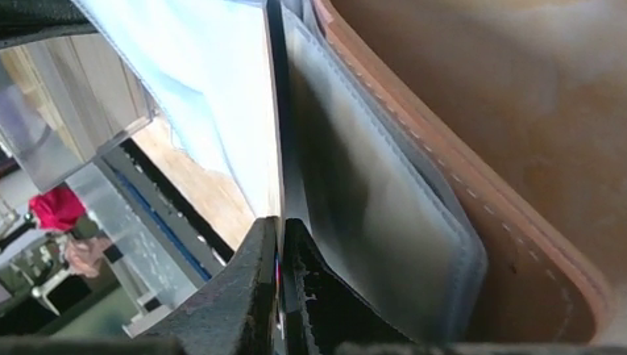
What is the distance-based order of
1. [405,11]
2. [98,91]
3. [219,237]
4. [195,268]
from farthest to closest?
1. [195,268]
2. [219,237]
3. [98,91]
4. [405,11]

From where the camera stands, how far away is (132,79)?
243mm

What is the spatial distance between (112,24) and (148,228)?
0.371m

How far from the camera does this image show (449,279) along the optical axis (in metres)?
0.106

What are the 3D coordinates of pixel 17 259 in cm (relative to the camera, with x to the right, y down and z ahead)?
(-179.5, 49.9, 341.0)

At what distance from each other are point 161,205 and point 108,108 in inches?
6.95

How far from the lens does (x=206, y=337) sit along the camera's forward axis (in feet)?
0.250

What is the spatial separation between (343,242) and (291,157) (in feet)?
0.077

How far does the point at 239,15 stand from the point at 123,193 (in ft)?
1.372

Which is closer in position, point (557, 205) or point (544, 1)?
point (544, 1)

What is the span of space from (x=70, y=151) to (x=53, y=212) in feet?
9.434

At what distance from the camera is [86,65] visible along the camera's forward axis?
0.717ft

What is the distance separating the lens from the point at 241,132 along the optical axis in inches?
5.64

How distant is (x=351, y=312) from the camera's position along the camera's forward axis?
0.290ft

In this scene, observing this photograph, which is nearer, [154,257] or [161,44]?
[161,44]

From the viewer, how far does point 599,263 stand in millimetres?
98

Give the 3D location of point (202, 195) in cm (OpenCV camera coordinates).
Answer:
(-5.8, 0.9, 29.6)

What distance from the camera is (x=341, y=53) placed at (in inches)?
4.04

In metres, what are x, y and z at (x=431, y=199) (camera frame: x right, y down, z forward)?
(0.020, 0.004, 0.097)

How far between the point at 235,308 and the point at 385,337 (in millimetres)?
23

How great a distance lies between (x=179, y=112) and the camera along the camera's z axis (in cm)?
15.3

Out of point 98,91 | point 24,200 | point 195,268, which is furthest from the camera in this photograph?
point 24,200
